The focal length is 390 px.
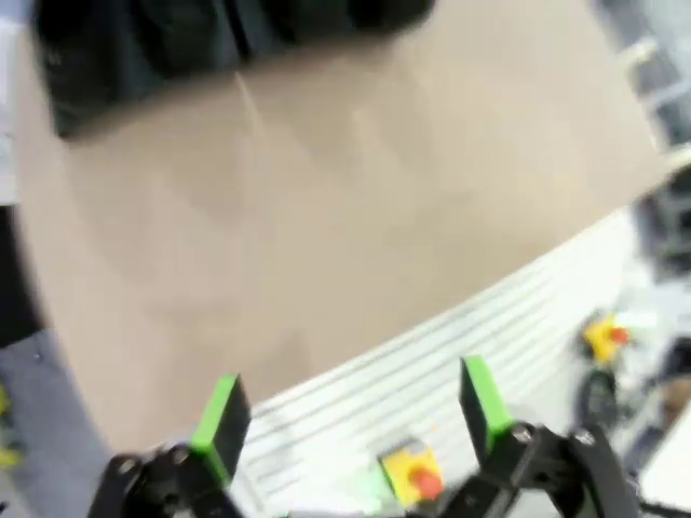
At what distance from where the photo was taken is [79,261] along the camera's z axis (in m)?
0.356

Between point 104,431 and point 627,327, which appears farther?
point 627,327

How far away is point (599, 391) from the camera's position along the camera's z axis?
28.26 inches

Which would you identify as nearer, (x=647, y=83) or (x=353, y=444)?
(x=353, y=444)

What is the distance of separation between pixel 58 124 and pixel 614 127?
3.082ft

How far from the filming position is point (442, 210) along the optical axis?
1.631ft

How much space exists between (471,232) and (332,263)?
0.649ft

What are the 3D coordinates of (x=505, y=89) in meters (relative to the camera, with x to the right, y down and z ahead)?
(0.252, -0.288, 0.559)

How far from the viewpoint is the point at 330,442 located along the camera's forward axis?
56.1 cm

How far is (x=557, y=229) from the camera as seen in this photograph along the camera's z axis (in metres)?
0.564

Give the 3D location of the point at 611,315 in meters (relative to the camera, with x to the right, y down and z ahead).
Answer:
(0.608, 0.116, 0.769)

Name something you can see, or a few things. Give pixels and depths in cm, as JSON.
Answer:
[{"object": "dark mass", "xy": [217, 32], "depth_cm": 34.9}]

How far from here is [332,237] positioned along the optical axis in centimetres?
44.8

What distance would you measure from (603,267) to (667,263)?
1.971 m

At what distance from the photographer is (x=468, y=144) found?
52.1cm

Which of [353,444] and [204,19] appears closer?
[204,19]

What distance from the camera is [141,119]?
388mm

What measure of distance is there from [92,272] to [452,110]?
1.672ft
